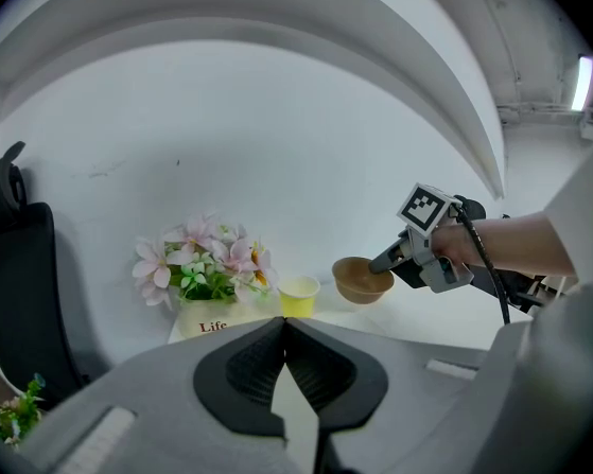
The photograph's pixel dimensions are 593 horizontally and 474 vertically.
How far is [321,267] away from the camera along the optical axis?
399 millimetres

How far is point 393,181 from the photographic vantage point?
1.426ft

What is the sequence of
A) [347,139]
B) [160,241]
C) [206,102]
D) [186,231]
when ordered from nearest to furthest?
[160,241] < [186,231] < [206,102] < [347,139]

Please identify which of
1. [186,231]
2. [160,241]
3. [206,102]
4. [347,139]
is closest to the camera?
[160,241]

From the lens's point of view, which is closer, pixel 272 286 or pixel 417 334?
pixel 272 286

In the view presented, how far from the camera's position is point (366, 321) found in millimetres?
269

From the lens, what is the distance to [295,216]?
0.340 m

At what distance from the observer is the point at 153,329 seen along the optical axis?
25.4 centimetres

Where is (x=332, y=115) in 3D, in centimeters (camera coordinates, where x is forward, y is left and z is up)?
(31.5, -8.6, 27.9)

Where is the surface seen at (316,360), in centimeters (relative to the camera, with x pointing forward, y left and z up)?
(7.3, -1.2, -6.6)

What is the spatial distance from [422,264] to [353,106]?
0.387 meters

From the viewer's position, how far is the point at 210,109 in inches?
8.81

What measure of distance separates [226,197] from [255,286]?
18.0cm

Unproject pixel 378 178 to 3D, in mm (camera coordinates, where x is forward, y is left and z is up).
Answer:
(407, -226, 161)

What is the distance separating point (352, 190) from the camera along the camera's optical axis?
38.2cm

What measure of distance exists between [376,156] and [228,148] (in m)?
0.367

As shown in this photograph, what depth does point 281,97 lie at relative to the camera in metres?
0.265

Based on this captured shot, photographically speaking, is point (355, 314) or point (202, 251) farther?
point (355, 314)

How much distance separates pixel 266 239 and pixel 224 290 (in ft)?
0.548

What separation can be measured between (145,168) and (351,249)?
0.498 meters

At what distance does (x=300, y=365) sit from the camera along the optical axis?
0.278 feet

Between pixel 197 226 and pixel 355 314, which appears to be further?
pixel 355 314

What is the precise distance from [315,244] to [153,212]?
13.56 inches
